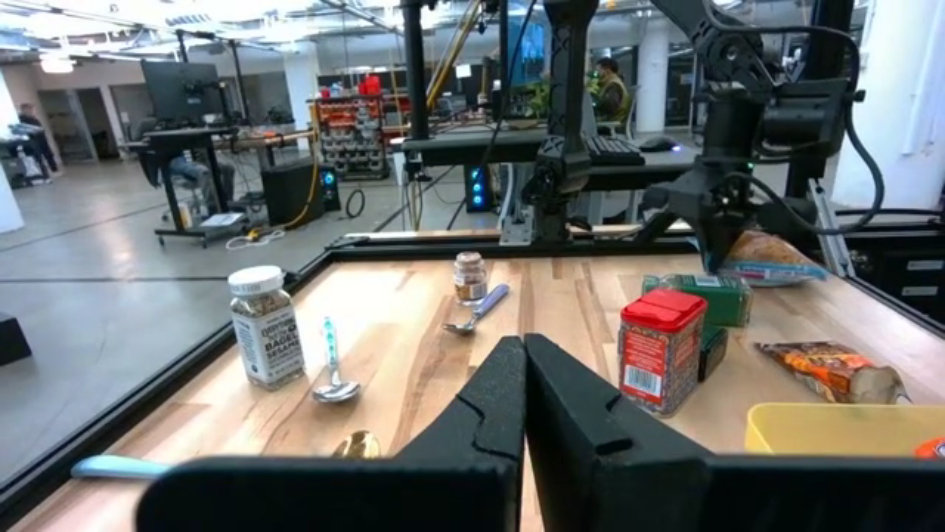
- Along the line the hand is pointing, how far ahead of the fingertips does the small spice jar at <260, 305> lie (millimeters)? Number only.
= 291
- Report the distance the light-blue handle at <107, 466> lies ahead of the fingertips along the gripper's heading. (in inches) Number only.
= 7.0
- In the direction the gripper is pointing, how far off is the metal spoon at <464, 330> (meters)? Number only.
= 0.371
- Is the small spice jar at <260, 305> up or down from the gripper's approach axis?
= down
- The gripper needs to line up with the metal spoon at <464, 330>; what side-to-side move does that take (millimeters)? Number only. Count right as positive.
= -25
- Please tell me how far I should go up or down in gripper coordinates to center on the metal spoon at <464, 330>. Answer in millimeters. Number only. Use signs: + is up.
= -183
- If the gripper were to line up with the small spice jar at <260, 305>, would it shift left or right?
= left
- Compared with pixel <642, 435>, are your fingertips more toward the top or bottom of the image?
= top
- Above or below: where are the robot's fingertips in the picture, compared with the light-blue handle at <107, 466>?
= above
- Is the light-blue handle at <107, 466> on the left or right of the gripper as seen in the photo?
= left
